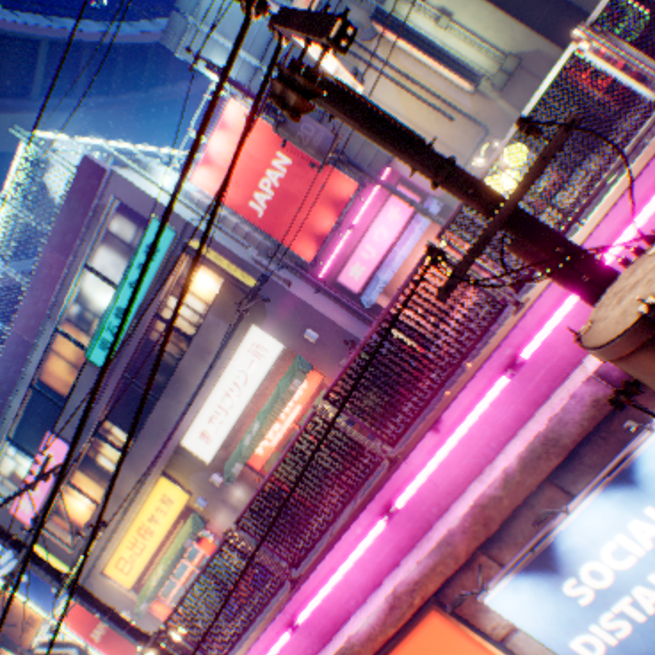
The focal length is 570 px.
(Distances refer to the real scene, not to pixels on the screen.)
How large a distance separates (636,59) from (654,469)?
156 inches

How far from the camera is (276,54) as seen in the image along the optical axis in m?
3.49

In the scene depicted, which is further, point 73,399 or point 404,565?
point 73,399

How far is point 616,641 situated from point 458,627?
1741 millimetres

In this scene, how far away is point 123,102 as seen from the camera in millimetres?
38212

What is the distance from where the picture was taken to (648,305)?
3.24 meters

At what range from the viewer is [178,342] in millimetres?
19798

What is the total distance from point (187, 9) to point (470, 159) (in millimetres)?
9833

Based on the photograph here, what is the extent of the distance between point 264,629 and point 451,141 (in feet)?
48.1

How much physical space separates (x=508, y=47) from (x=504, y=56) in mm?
235

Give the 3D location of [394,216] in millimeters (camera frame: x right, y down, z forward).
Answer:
(2120, -3563, 18947)

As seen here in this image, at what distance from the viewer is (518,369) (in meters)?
6.47

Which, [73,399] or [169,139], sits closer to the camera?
[73,399]

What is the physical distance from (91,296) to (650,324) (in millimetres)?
19735

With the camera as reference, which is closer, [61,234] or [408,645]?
[408,645]

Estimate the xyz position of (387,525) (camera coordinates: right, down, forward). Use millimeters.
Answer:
(753, 2574, 7240)

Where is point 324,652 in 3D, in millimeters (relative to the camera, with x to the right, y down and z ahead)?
(-49, 4458, 7538)

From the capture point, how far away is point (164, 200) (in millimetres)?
18502

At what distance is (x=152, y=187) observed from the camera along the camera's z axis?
1890cm

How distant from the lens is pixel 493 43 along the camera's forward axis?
55.6ft

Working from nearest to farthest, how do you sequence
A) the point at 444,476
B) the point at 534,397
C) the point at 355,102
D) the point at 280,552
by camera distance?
the point at 355,102 < the point at 534,397 < the point at 444,476 < the point at 280,552

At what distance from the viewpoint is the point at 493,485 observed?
247 inches

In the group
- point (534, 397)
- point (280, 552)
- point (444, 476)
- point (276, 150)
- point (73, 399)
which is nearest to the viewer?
point (534, 397)
